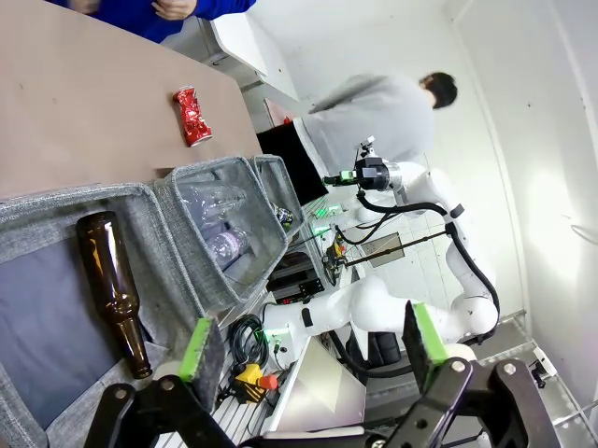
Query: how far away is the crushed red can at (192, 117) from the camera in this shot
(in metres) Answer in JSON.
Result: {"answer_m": 0.654}
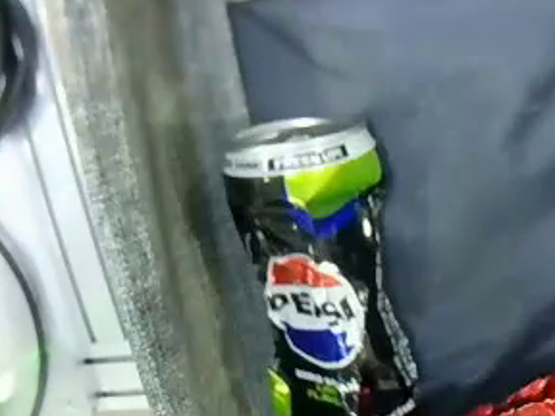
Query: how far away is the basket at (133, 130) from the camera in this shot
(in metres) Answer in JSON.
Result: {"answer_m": 0.236}
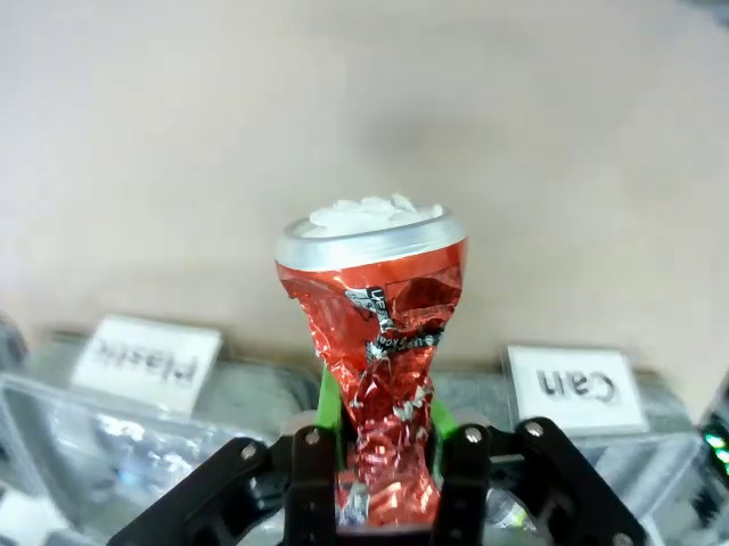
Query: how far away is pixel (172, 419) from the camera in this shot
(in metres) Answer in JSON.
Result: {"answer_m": 0.243}
